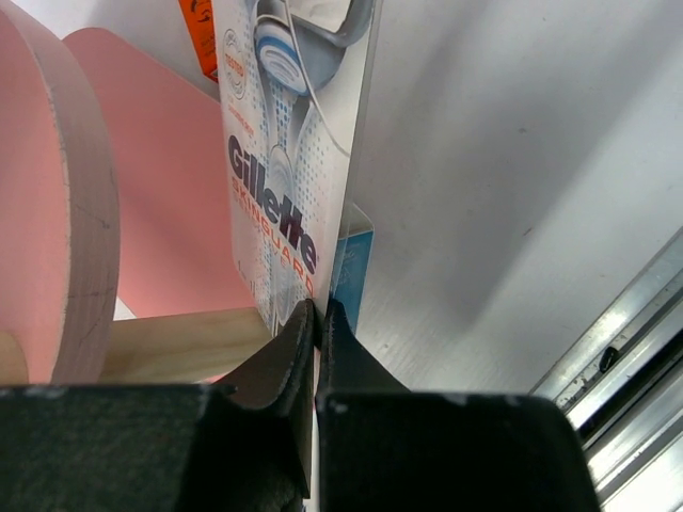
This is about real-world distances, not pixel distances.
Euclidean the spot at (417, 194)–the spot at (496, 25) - 10.9 cm
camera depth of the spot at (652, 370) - 22.1 cm
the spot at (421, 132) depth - 26.6 cm
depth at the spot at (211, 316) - 18.8 cm
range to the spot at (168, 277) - 32.4 cm
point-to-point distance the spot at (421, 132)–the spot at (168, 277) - 21.5 cm
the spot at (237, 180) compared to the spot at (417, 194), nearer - The spot at (237, 180)
